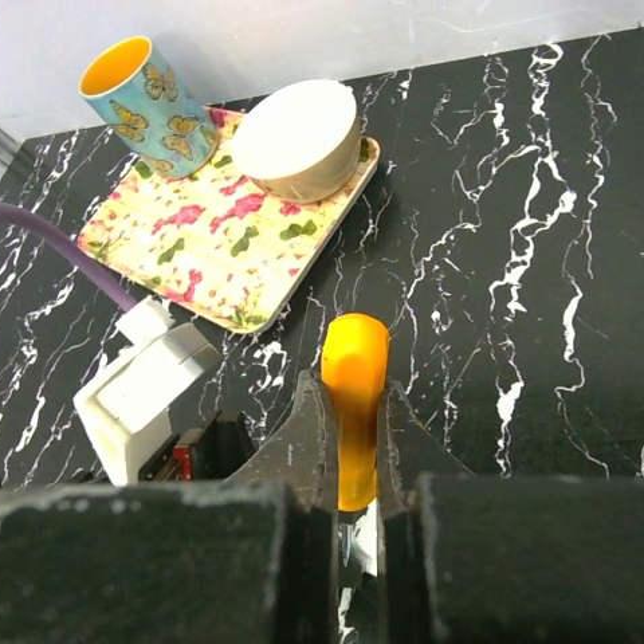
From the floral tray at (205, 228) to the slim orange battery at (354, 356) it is 438 mm.
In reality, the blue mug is 80 mm wide.
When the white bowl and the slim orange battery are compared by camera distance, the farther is the white bowl.
